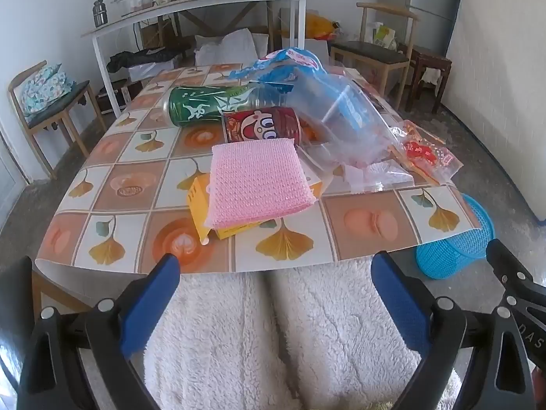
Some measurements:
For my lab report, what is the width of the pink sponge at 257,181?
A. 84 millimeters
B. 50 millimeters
A.
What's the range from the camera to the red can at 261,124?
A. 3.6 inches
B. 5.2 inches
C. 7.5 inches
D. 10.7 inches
D.
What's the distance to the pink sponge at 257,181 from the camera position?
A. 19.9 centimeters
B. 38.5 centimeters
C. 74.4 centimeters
A.
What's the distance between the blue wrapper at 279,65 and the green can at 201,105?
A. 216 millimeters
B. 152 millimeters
B.
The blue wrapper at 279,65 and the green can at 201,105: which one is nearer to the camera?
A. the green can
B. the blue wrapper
B.
